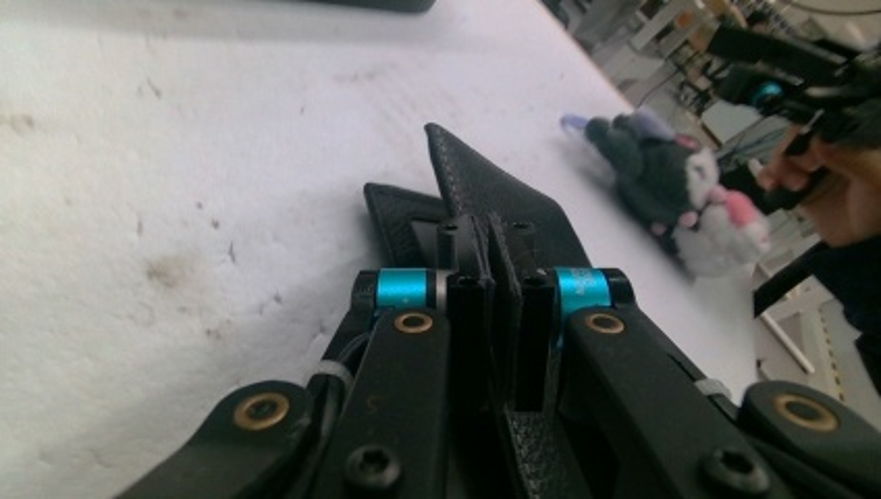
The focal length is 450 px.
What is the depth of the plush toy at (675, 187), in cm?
28.6
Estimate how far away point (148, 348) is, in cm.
9.3
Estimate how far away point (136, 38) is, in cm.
13.4
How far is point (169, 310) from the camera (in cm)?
9.9
